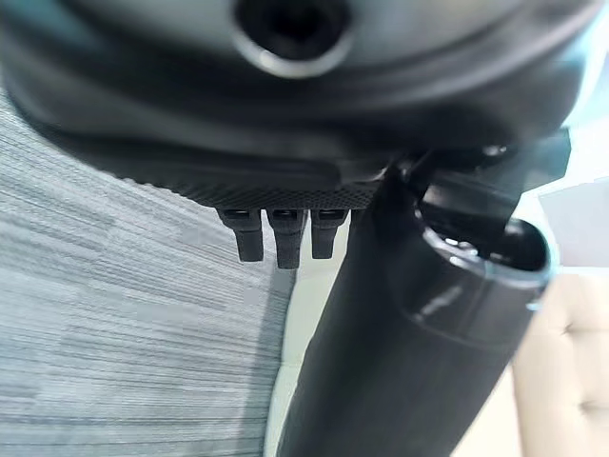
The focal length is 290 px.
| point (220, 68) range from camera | 0.047 meters |
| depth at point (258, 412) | 0.703 meters |
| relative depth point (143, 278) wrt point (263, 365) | -0.165 meters |
